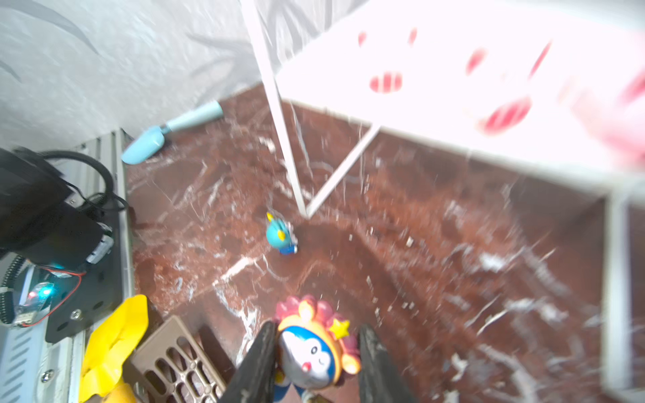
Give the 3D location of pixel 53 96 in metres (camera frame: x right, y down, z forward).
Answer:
(-0.487, -0.187, 0.422)

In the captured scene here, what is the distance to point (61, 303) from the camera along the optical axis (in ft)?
0.831

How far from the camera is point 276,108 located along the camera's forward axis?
0.586ft

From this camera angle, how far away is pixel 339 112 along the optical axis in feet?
0.481

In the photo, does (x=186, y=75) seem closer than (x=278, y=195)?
No

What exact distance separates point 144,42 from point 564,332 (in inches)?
28.35

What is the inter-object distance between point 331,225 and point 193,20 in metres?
0.499

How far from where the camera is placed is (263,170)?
35.8 centimetres

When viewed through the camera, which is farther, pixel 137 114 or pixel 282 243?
pixel 137 114

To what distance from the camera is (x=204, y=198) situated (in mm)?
339

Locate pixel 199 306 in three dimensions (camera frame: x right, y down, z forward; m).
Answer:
(-0.123, 0.103, 0.243)

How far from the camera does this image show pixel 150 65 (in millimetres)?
470

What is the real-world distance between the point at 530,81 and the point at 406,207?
0.200 metres

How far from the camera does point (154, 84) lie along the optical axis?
490 mm

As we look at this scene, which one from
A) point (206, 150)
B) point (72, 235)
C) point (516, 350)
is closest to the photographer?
point (516, 350)

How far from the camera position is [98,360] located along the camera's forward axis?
19.3 cm

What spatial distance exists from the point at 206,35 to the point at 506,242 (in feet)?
2.068
